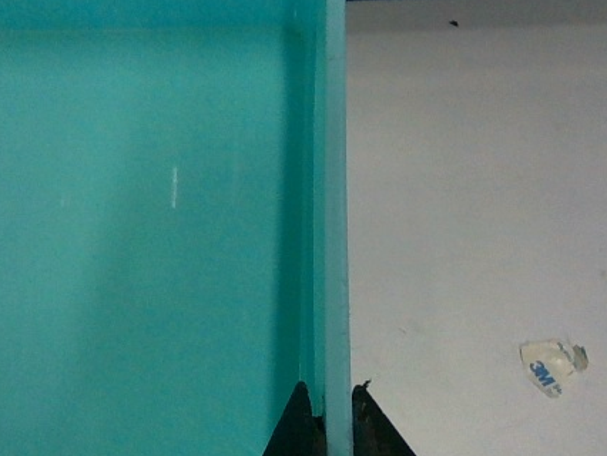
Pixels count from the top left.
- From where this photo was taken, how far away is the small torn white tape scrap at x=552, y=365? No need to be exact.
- I'd estimate 27 cm.
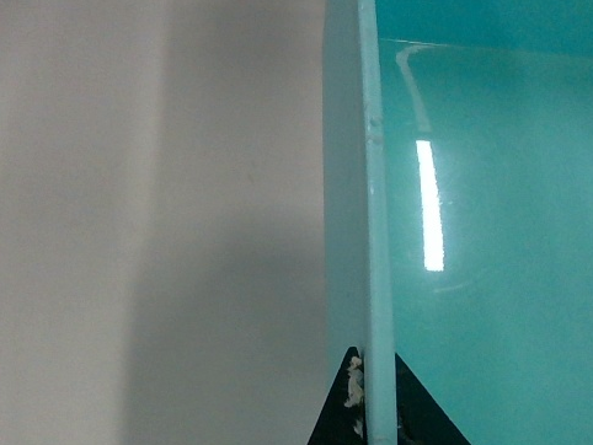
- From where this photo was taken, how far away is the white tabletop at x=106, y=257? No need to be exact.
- I'd estimate 31 cm.
